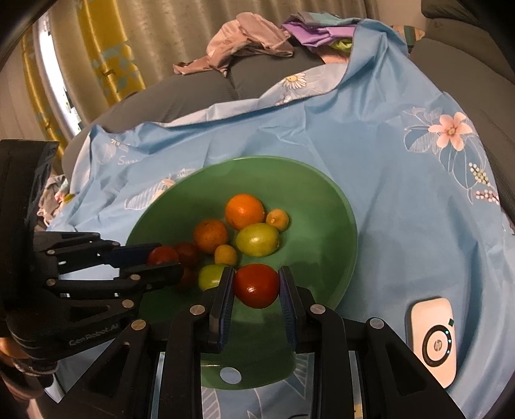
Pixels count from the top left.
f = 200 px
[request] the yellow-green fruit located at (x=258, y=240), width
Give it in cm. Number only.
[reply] 4.6
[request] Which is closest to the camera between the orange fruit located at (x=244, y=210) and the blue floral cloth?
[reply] orange fruit
